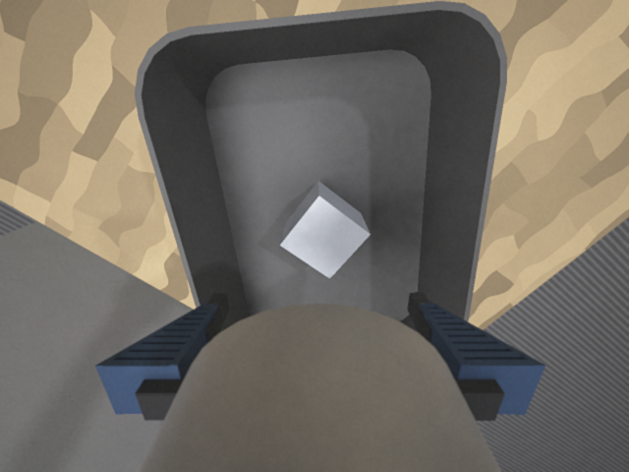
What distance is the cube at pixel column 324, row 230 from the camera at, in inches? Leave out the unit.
7.6

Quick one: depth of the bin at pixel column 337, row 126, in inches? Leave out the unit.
8.2

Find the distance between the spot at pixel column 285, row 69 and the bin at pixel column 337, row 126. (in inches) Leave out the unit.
2.0

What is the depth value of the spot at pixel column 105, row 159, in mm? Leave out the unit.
221

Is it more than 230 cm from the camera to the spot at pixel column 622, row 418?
no

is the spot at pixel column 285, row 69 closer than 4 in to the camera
no

